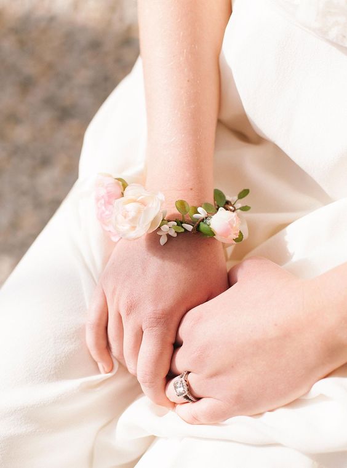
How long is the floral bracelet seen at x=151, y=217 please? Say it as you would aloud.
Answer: eleven centimetres
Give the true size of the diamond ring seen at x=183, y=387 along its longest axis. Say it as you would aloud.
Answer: two centimetres
